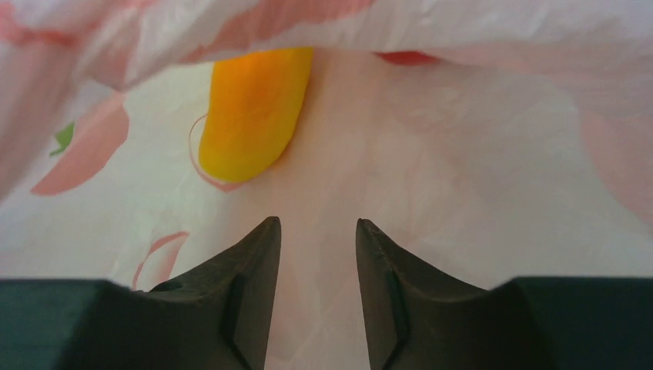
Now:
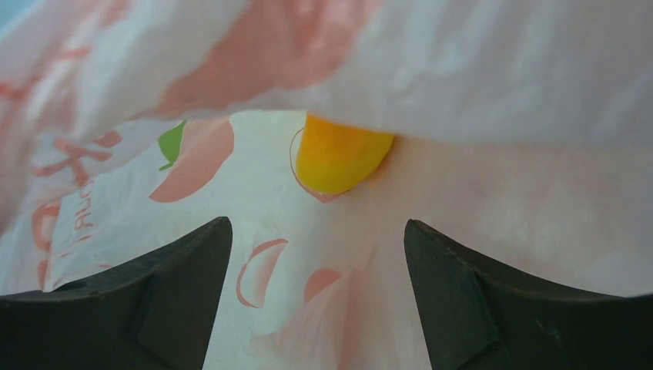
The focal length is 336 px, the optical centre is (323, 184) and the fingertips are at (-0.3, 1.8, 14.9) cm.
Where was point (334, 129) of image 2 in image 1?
[243, 114]
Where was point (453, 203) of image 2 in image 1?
[348, 188]
